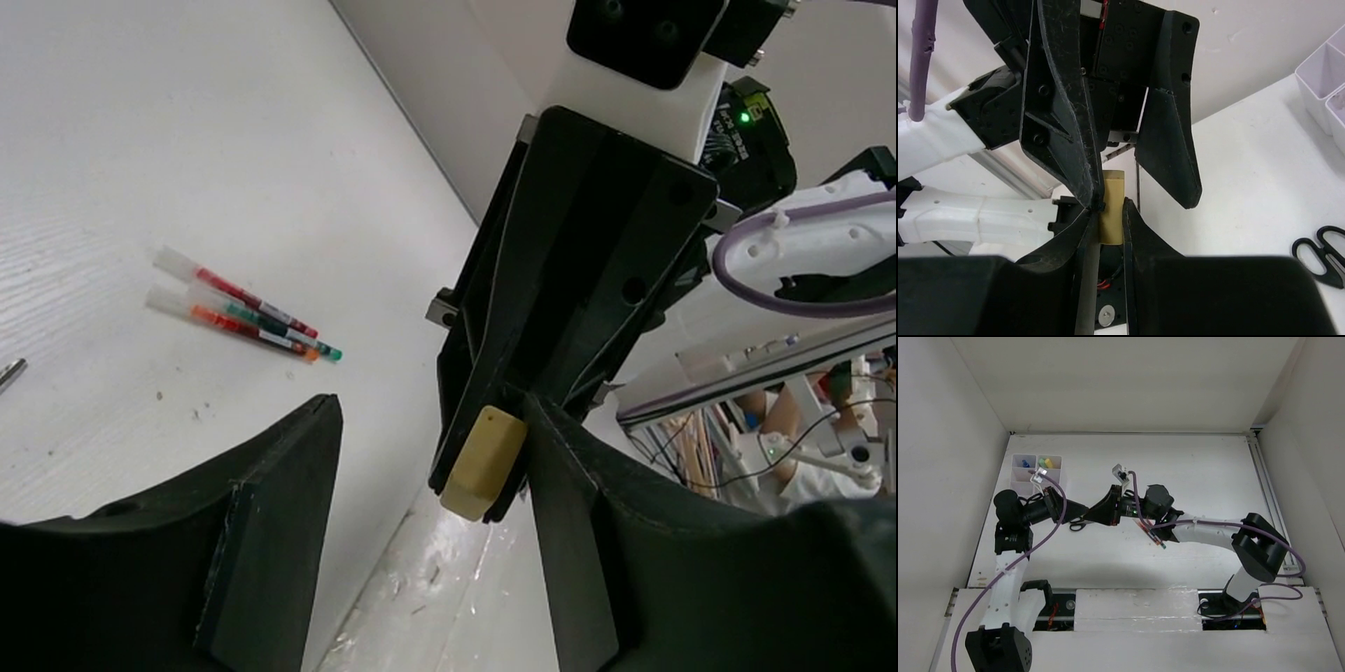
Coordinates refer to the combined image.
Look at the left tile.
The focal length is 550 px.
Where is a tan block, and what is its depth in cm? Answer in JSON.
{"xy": [483, 454], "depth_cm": 13.4}
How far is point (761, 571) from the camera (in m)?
0.041
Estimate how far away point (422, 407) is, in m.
0.564
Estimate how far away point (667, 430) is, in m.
1.172
